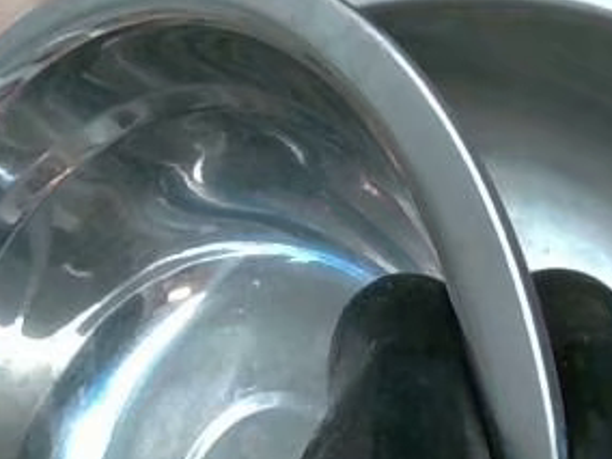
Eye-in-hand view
How far off is point (516, 67) from whoever took this picture (centimetres)? Leave out the unit. 16.3
What depth would a depth sensor at the camera report for point (50, 61) (centimetres)? Leave out the unit. 12.9
Depth of point (322, 7) from the viewer (centimetres)? Leave out the unit. 8.9
What's the as-the-crow-flies distance from point (516, 67) to point (50, 61) (centimetres)? Leave out the unit. 8.2
What's the range from the camera to point (39, 270) (centimetres)? Leave out the unit. 15.6
